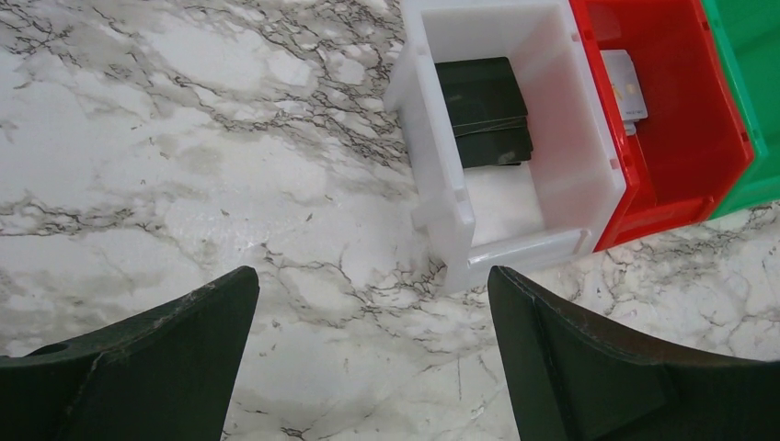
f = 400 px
> If the white bin at (521, 216) must end up exactly halfway across the photo, which way does it travel, left or right?
Options: right | left
left
> If every pixel's x were replaced by width minus x, which side would the red bin at (686, 155) land on, left or right?
Options: left | right
left
